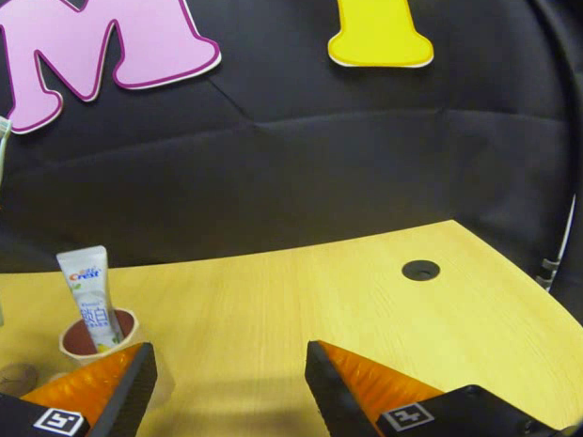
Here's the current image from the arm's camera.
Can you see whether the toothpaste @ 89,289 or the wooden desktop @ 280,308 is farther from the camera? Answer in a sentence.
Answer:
Between the toothpaste @ 89,289 and the wooden desktop @ 280,308, the greater distance from the camera belongs to the wooden desktop.
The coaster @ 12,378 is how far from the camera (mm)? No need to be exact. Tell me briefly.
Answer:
The coaster @ 12,378 is at a depth of 208 mm.
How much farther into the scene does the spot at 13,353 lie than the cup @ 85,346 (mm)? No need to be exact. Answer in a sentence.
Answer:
The spot at 13,353 sits deeper in the scene than the cup @ 85,346, by 54 mm.
